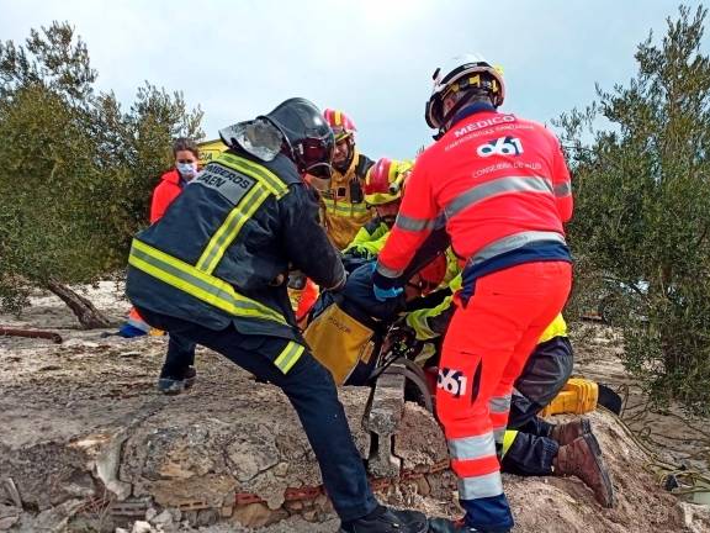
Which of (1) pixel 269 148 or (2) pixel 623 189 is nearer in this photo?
(1) pixel 269 148

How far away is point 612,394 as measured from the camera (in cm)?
521

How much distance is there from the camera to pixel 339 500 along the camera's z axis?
2706 millimetres

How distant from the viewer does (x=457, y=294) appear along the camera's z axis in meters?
2.96

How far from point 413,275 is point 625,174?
4120 millimetres

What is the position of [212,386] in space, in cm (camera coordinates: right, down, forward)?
(-96, 81, 415)

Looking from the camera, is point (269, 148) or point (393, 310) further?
point (393, 310)

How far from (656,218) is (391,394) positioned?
13.3 feet

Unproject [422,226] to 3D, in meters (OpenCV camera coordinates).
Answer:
(0.36, -0.21, 3.19)

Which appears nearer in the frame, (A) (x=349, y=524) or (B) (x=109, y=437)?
(A) (x=349, y=524)

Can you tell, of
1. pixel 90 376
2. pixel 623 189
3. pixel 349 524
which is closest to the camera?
pixel 349 524

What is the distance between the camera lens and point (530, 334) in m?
3.01

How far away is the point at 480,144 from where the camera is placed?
300cm

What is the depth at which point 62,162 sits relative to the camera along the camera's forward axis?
794cm

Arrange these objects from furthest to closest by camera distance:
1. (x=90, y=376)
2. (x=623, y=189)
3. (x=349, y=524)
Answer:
(x=623, y=189) > (x=90, y=376) > (x=349, y=524)

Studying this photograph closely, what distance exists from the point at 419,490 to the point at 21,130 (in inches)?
283

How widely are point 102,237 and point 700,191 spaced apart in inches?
284

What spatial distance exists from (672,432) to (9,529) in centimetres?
683

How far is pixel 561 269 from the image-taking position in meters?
2.83

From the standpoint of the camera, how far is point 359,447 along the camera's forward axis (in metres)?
3.43

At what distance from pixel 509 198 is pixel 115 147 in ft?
22.2

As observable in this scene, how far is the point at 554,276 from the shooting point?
2.79 metres

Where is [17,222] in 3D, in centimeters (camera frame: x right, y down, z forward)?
(-447, -58, 830)
